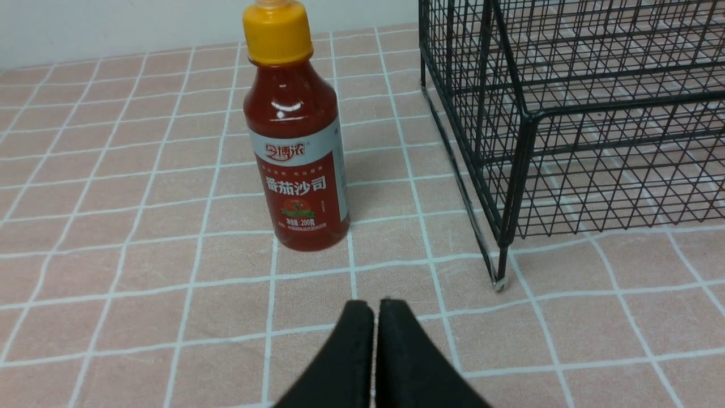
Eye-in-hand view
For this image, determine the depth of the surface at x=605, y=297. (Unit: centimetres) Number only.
28.2
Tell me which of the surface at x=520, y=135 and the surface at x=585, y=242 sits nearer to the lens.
surface at x=520, y=135
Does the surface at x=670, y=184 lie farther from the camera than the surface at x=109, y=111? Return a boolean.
False
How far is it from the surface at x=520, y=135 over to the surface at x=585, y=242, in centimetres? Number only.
12.9
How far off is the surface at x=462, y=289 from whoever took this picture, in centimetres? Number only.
28.9
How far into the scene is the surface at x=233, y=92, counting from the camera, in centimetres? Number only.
46.5
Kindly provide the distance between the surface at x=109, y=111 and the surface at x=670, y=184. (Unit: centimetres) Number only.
44.4
